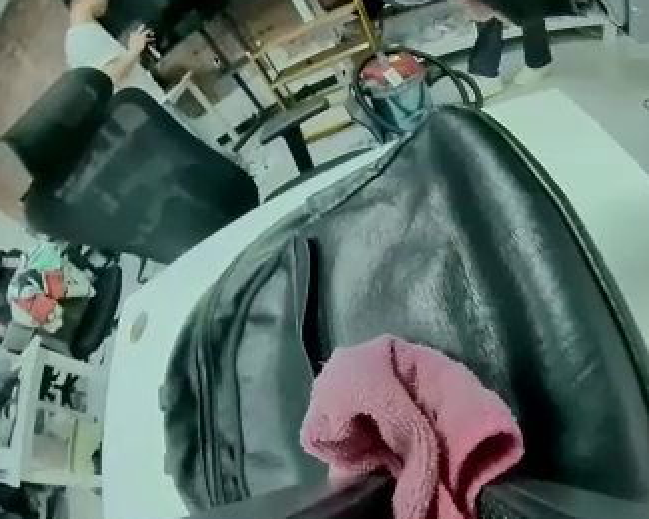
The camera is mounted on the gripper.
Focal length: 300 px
Question: what depth is the surface at (215,457) at
Roughly is fine.
Answer: The camera is 23 centimeters from the surface at (215,457).

Question: what depth is the surface at (205,457) at
Roughly is fine.
Answer: The camera is 23 centimeters from the surface at (205,457).

Question: what depth is the surface at (285,341) at
Roughly is fine.
Answer: The camera is 24 centimeters from the surface at (285,341).

Question: what depth is the surface at (245,315) at
Roughly is fine.
Answer: The camera is 28 centimeters from the surface at (245,315).

Question: what depth is the surface at (513,47) at
Roughly is fine.
Answer: The camera is 173 centimeters from the surface at (513,47).

Question: what depth is the surface at (543,105) at
Roughly is fine.
Answer: The camera is 30 centimeters from the surface at (543,105).

Question: I'd like the distance from the camera to the surface at (569,61). Roughly is fine.
Answer: 142 centimeters from the camera.

Question: I'm wondering how far the surface at (285,341) is from the surface at (543,105). Roughly is fine.
Answer: It's about 39 centimeters.

